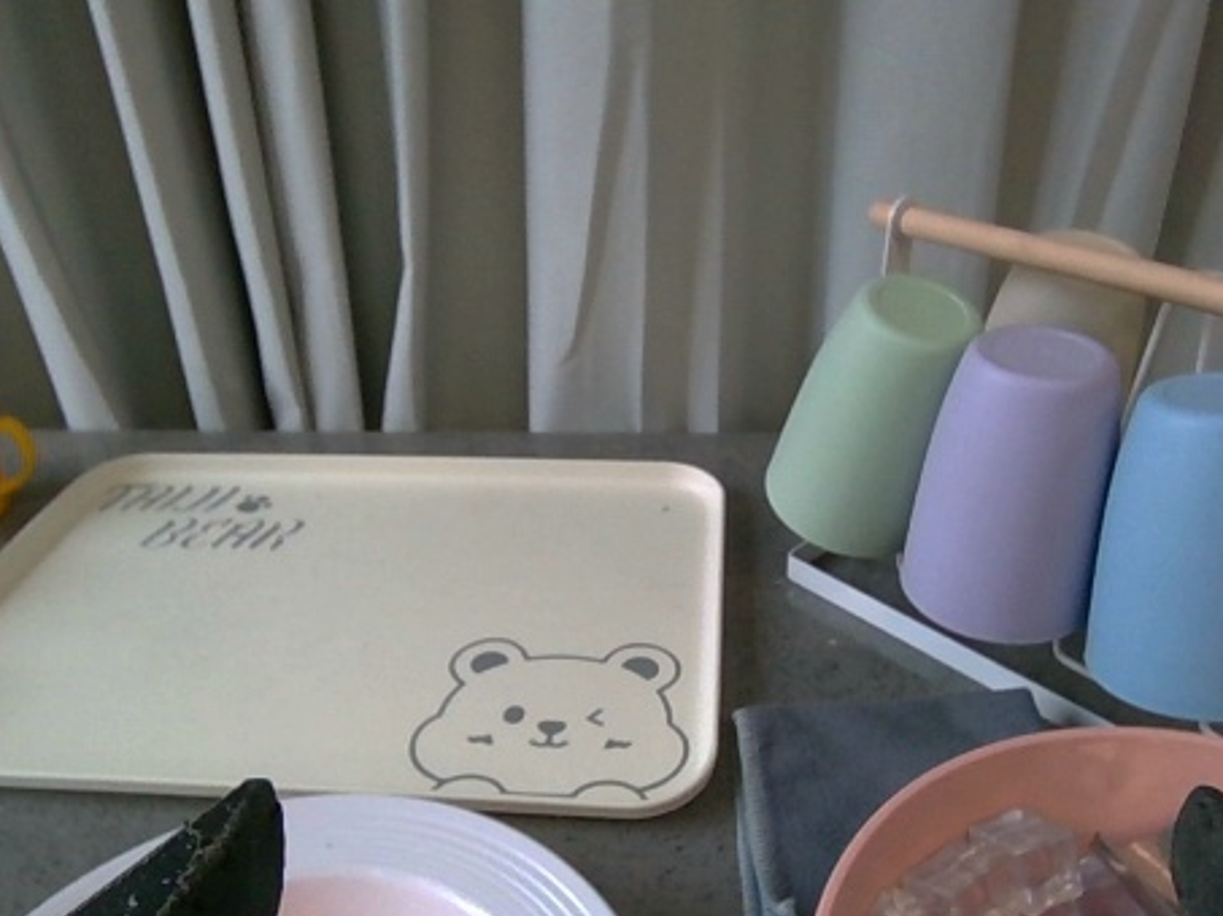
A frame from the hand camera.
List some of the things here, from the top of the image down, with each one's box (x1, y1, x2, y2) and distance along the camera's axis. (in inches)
green cup: [767, 273, 980, 557], 17.7 in
purple cup: [899, 324, 1123, 643], 15.0 in

